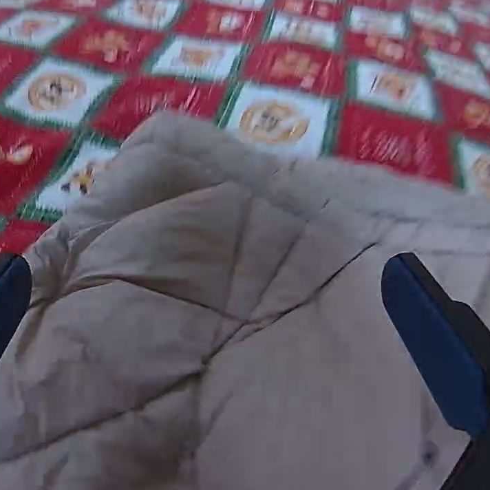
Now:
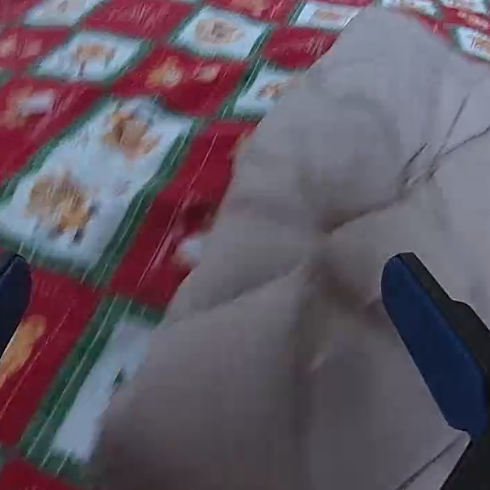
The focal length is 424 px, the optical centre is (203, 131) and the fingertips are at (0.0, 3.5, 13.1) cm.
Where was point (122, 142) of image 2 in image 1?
out of view
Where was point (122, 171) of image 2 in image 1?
out of view
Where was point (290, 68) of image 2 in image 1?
[117, 140]
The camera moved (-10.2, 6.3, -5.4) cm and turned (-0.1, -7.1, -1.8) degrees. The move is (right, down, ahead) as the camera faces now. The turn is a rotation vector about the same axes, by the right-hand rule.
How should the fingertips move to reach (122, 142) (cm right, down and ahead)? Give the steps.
Same point in image 1: out of view, so can't triangulate
Depth ≈ 28.8 cm
Right of the camera = (x − centre x) × depth / focal length = (122 − 203) × 28.8 / 424 = -5.5 cm
Down from the camera = (y − centre y) × depth / focal length = (142 − 131) × 28.8 / 424 = 0.7 cm
From the fingertips = (right, down, depth) − fingertips = (-5.5, 0.7, 28.8) − (0.0, 3.5, 13.1) = (-5.5, -2.8, 15.7) cm
Between the fingers? no
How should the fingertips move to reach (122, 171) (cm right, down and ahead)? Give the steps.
Same point in image 1: out of view, so can't triangulate
Depth ≈ 26.6 cm
Right of the camera = (x − centre x) × depth / focal length = (122 − 203) × 26.6 / 424 = -5.1 cm
Down from the camera = (y − centre y) × depth / focal length = (171 − 131) × 26.6 / 424 = 2.5 cm
From the fingertips = (right, down, depth) − fingertips = (-5.1, 2.5, 26.6) − (0.0, 3.5, 13.1) = (-5.1, -1.0, 13.5) cm
Between the fingers? no
